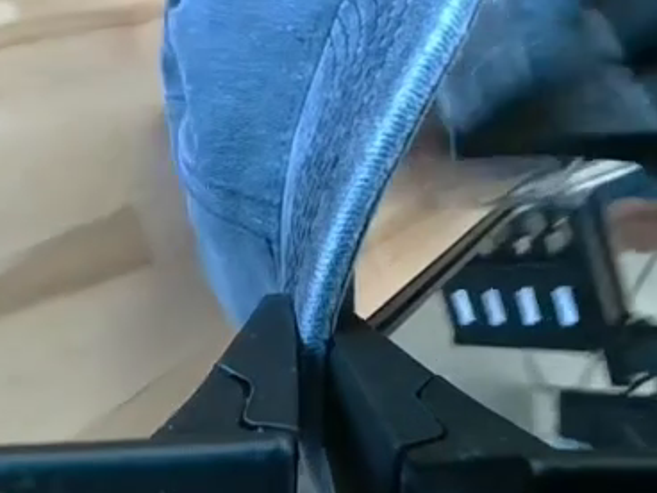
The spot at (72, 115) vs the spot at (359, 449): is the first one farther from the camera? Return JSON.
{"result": true}
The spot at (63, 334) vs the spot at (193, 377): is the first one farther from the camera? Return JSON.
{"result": false}
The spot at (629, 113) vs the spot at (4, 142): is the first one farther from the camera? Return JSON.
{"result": false}
